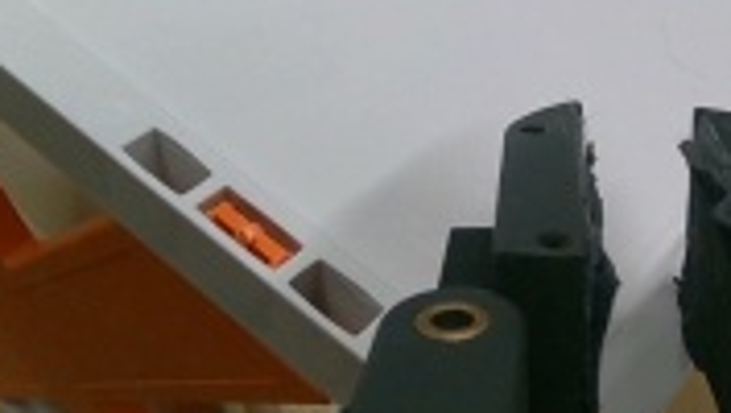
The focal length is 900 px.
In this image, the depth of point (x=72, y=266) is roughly 6 in.
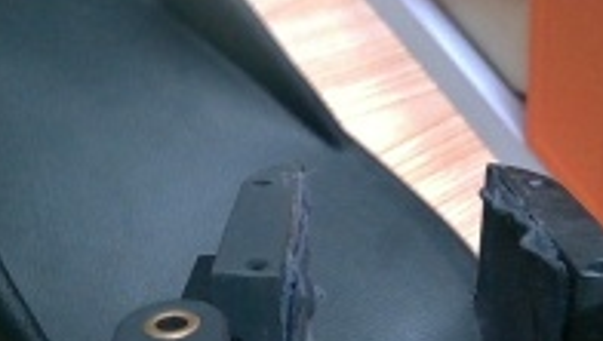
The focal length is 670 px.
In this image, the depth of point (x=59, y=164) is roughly 5 in.
